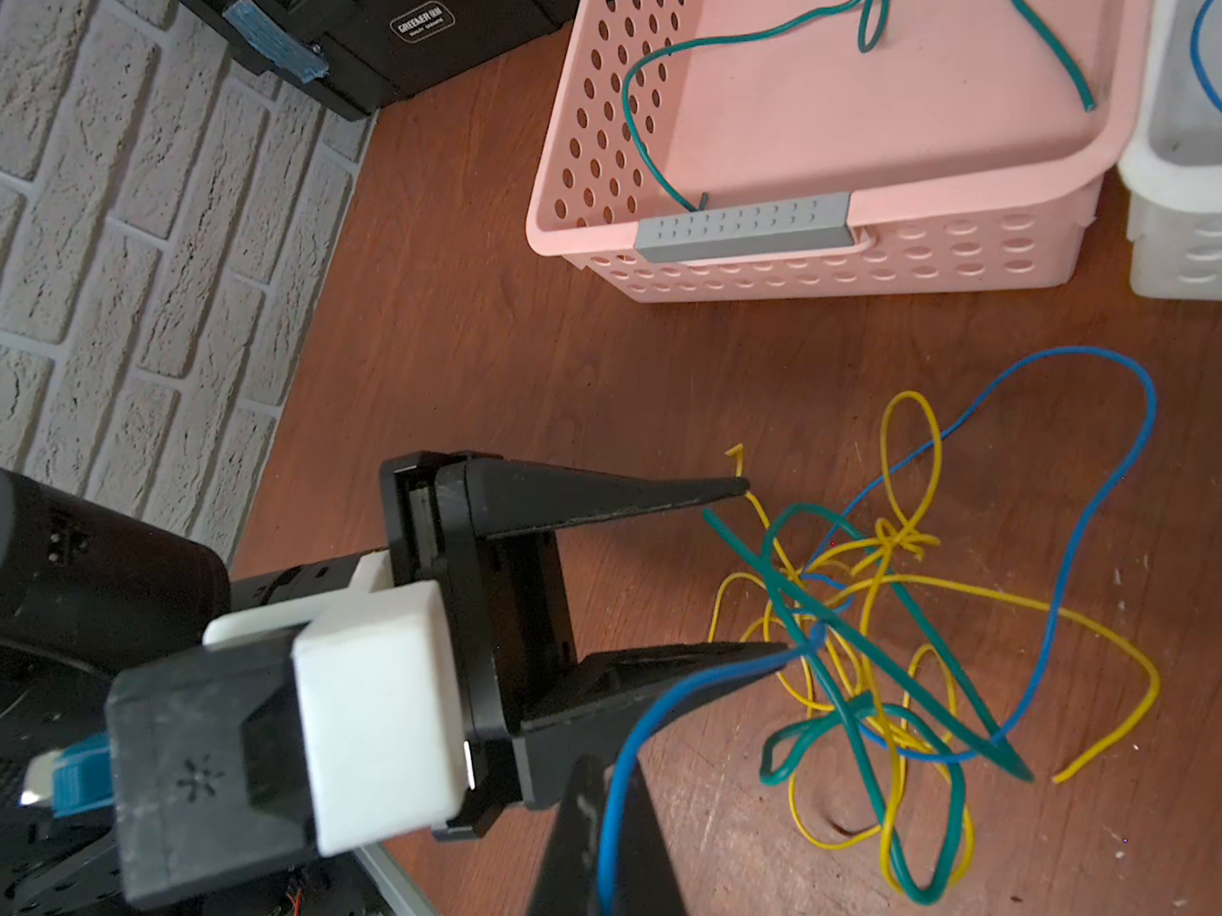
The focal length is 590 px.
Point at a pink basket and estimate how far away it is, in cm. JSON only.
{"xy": [945, 124], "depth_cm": 24.7}
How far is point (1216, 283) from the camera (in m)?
0.174
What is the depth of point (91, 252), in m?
0.490
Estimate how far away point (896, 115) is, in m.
0.260
